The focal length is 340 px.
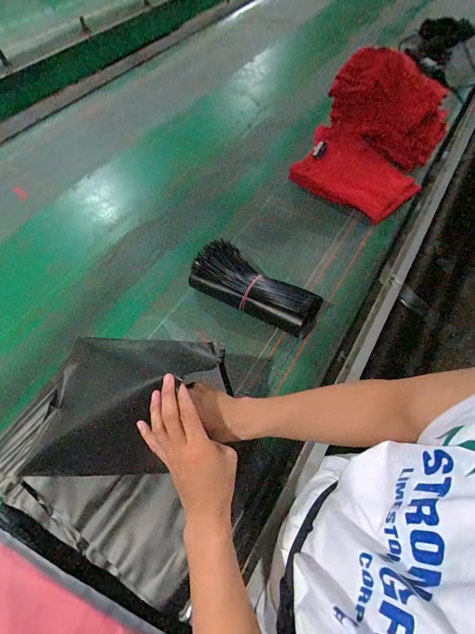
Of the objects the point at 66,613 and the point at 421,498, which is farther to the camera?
the point at 66,613

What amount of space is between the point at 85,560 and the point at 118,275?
2.160ft

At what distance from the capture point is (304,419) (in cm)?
44.0

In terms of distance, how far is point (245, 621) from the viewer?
1.084 feet

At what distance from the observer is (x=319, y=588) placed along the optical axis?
32.2 centimetres

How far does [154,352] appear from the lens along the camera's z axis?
562mm

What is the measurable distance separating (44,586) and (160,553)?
0.147m

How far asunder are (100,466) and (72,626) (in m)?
0.177

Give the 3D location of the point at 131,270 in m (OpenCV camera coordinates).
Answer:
(-0.292, -0.129, 0.933)

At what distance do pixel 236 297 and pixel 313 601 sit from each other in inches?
19.78

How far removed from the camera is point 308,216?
0.798 meters

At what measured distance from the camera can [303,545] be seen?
40.6 centimetres

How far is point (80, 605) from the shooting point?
0.422 m

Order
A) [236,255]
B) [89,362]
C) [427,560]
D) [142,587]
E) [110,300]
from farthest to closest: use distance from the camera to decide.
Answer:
[110,300] > [236,255] > [89,362] > [142,587] > [427,560]

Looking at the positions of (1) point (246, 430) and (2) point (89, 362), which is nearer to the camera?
(1) point (246, 430)

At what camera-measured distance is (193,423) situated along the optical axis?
0.390m

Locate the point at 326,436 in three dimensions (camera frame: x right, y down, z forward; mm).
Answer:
(115, 154, 434)

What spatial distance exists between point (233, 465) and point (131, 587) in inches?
10.24

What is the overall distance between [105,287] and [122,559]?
66.9 cm

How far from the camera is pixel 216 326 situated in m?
0.704

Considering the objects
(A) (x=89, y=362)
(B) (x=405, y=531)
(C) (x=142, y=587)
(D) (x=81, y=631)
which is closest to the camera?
(B) (x=405, y=531)

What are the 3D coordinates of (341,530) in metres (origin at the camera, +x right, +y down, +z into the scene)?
(0.112, 0.230, 0.362)

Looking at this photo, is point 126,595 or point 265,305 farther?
point 265,305
